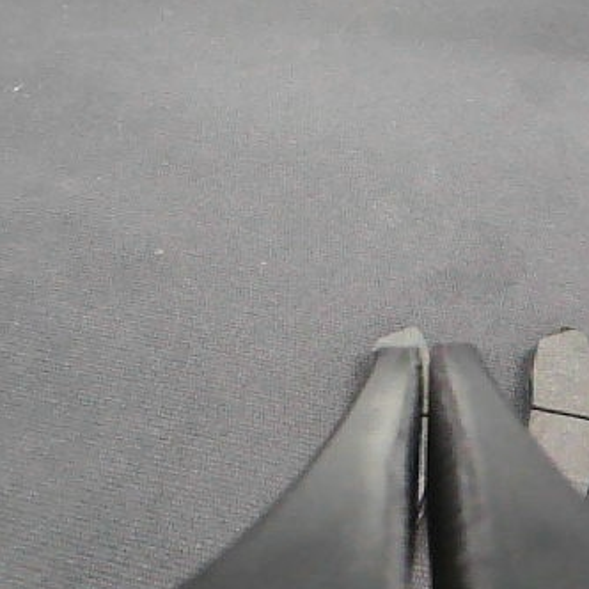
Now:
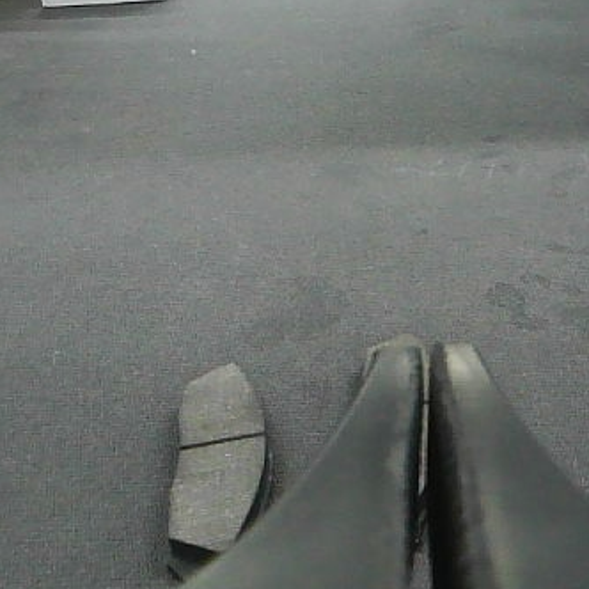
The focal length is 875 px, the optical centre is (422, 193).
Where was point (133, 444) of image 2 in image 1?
[325, 385]
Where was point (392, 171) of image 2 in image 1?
[587, 97]
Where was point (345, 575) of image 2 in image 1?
on the gripper
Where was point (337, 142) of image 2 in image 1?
[536, 45]
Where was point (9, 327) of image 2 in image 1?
[222, 223]
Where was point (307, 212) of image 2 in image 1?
[497, 137]
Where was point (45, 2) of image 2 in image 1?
out of view
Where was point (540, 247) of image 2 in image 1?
out of view
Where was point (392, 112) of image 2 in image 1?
out of view
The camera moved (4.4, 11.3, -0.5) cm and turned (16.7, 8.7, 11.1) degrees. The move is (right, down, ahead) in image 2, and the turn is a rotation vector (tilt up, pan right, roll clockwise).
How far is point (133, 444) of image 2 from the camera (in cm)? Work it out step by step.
Same point in image 1: (325, 385)
Lens distortion: small
With the camera's turn undone = (325, 385) rotated by (-16.7, -8.7, -11.1) degrees = (239, 721)
Disparity in y = 721 − 444 = 277 px
Pixels from centre = 721 − 193 = 528 px
Depth = (focal length × move down − pixels from centre × move ahead) / disparity = (875 × 11.3 − 528 × (-0.5)) / 277 = (9887.5 − (-264)) / 277 = 10151.5 / 277 = 36.6 cm
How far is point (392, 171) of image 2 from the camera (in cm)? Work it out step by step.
Same point in image 1: (587, 97)
Lens distortion: small
With the camera's turn undone = (587, 97) rotated by (-16.7, -8.7, -11.1) degrees = (456, 335)
Disparity in y = 335 − 171 = 164 px
Pixels from centre = 335 − 193 = 142 px
Depth = (focal length × move down − pixels from centre × move ahead) / disparity = (875 × 11.3 − 142 × (-0.5)) / 164 = (9887.5 − (-71)) / 164 = 9958.5 / 164 = 60.7 cm
